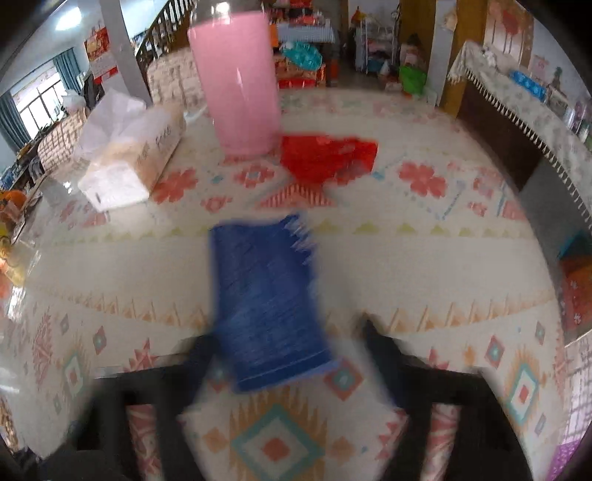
[INFO] farther from camera (point <135, 148> vs point <346, 444>): Point <135, 148>.
[INFO] distance camera to point <420, 152>: 207 millimeters.
[INFO] point <433, 272> observed depth: 137 millimeters.
[INFO] camera depth of point <379, 205>: 170 millimeters.
[INFO] camera depth of point <321, 78>: 2000 millimeters.
[INFO] estimated depth of point <318, 107>: 271 millimeters.
[INFO] point <346, 444> → point <321, 78> length: 2872 millimeters.
